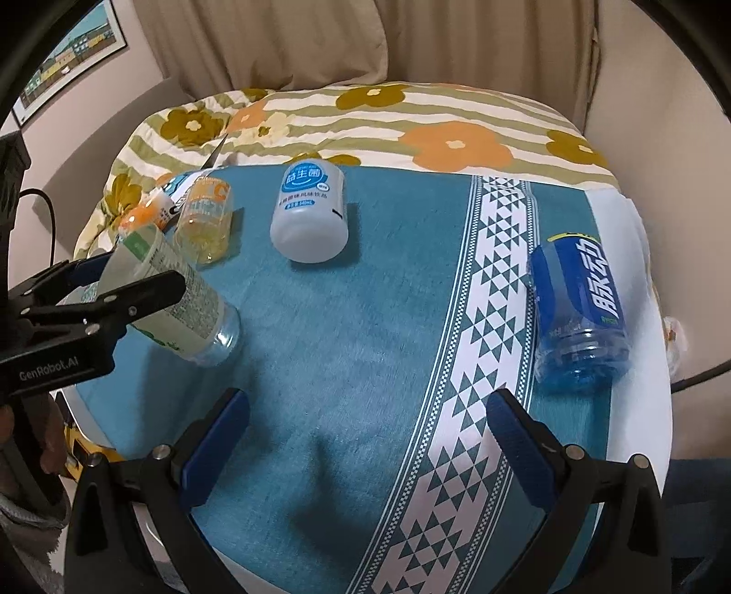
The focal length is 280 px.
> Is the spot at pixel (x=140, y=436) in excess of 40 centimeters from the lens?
nope
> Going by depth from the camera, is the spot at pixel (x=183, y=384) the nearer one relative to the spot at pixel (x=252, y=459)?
nope
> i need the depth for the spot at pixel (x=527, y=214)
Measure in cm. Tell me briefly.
22.5 centimeters, roughly.
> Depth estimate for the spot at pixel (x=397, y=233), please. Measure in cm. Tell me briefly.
The depth is 23.3 centimeters.
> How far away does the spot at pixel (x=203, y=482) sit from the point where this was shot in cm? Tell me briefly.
About 6.3 centimeters from the camera.
